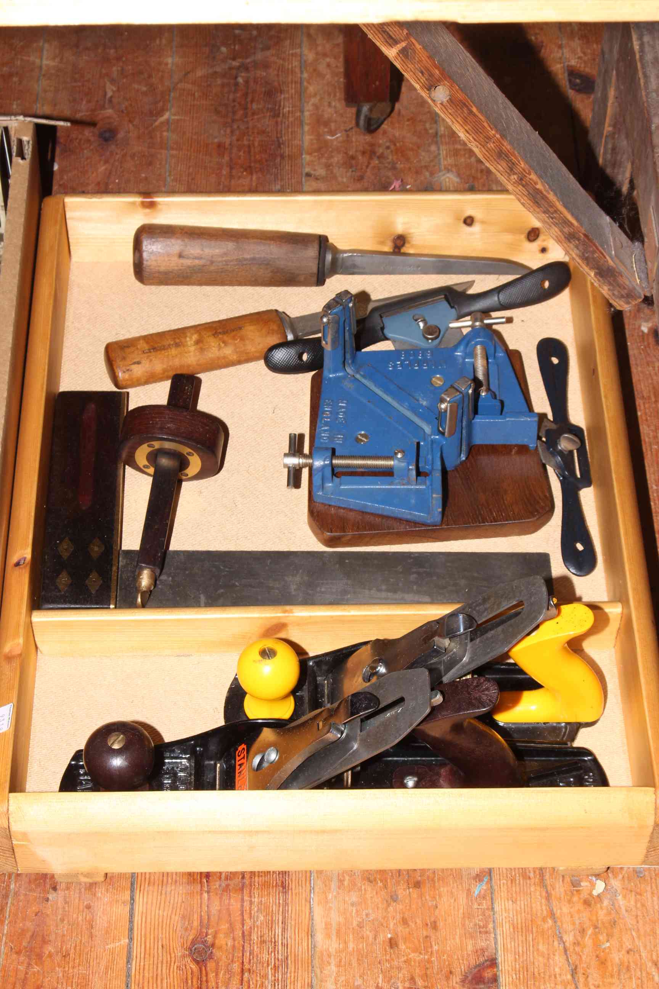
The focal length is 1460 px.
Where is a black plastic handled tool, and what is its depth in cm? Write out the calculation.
Position in the image: (459, 303)
Opposite edges: (264, 362), (569, 273)
Apparent span = √((569 - 264)² + (362 - 273)²) = 318 px
True span ≈ 24.1 cm
Depth = focal length · true span / apparent span = 1460 · 24.1 / 318 = 110.6 cm
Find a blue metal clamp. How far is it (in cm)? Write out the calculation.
Position in the image: (407, 414)
Opposite edges: (286, 464), (512, 369)
Apparent span = √((512 - 286)² + (464 - 369)²) = 245 px
True span ≈ 17.4 cm
Depth = focal length · true span / apparent span = 1460 · 17.4 / 245 = 103.7 cm
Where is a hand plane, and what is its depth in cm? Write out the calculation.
Position in the image: (336, 749)
Opposite edges: (67, 764), (589, 753)
Apparent span = √((589 - 67)² + (764 - 753)²) = 522 px
True span ≈ 32.7 cm
Depth = focal length · true span / apparent span = 1460 · 32.7 / 522 = 91.5 cm
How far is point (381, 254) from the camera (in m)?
1.139
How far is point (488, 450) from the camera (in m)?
1.068
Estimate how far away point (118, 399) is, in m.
1.092
